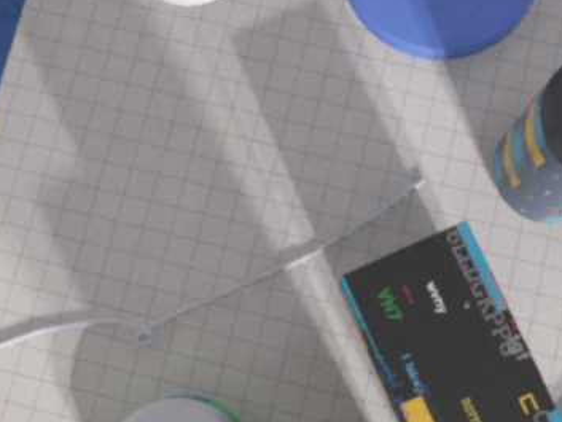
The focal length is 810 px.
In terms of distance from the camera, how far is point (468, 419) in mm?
384

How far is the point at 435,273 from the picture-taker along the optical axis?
397 millimetres

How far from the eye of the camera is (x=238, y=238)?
492 mm

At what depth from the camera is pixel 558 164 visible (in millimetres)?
374

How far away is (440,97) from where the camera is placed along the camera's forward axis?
499mm

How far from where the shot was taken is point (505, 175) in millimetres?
455

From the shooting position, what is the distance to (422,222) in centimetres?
48.6

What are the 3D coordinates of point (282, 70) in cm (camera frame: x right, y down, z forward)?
(0.1, -8.8, 50.8)

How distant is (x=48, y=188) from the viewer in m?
0.50

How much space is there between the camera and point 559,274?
47.6 cm
